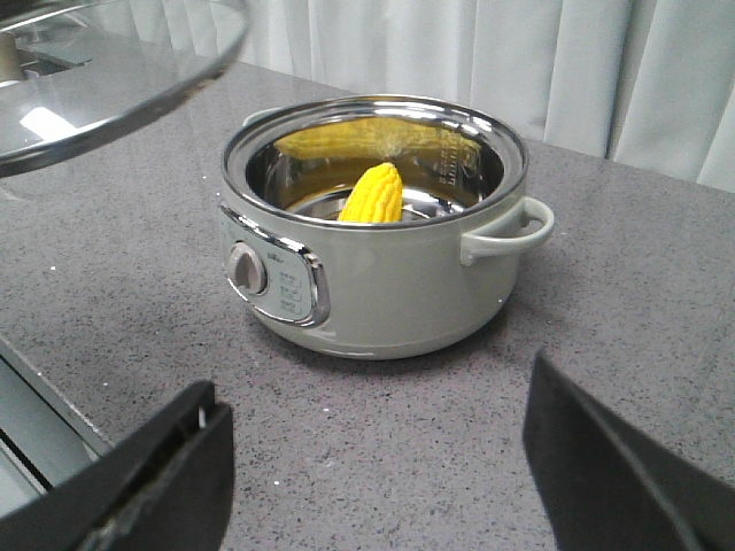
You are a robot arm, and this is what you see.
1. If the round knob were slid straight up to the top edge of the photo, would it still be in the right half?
no
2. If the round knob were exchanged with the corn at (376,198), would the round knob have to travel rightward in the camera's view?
yes
